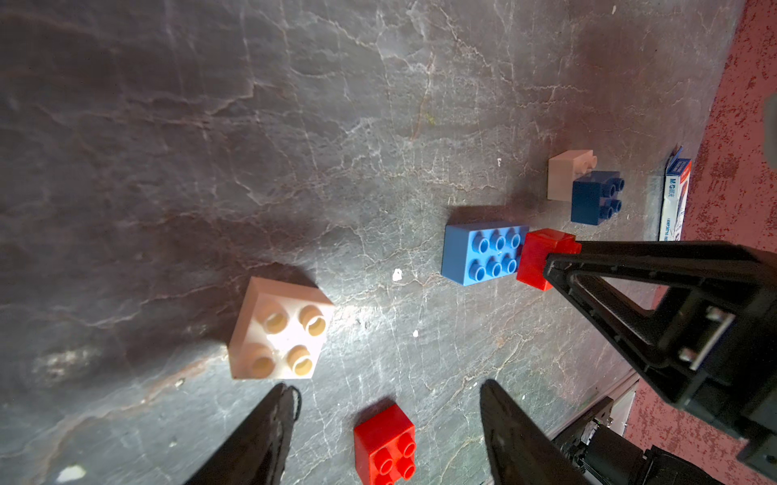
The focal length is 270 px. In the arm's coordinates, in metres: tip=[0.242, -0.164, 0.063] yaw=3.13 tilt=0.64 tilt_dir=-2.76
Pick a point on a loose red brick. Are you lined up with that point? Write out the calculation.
Loose red brick: at (386, 444)
Going straight down, the gripper lands at: (326, 326)
Offset right in the image ≈ 0.025 m
Offset up in the image ≈ -0.070 m
Image right, in the arm's axes = (cos(yaw), sin(yaw)) = (cos(3.13), sin(3.13)) = (-1.000, 0.012)
Image up, in the arm's axes = (-sin(yaw), cos(yaw)) = (-0.012, -1.000)
Move = offset right × image right + offset up × image up = 0.025 × (-1.000, 0.012) + (-0.070) × (-0.012, -1.000) = (-0.024, 0.070) m
Target = tip + move = (0.242, -0.164) + (-0.024, 0.070) = (0.218, -0.094) m
Distance to move = √((-0.024)² + 0.070²) = 0.074 m
Lined up (within 0.02 m)? 0.074 ≥ 0.02, so no
